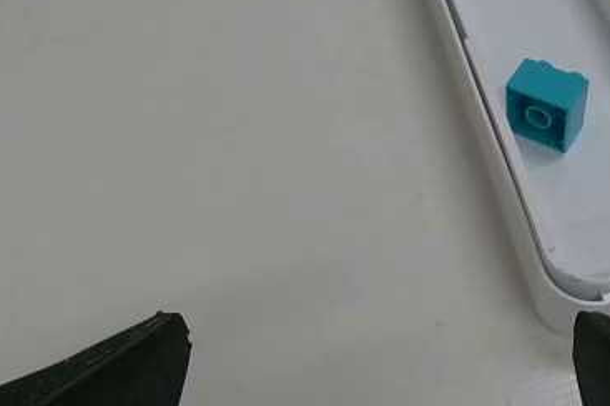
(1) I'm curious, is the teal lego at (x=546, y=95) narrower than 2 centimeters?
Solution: no
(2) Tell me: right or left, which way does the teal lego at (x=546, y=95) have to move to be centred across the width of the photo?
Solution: left
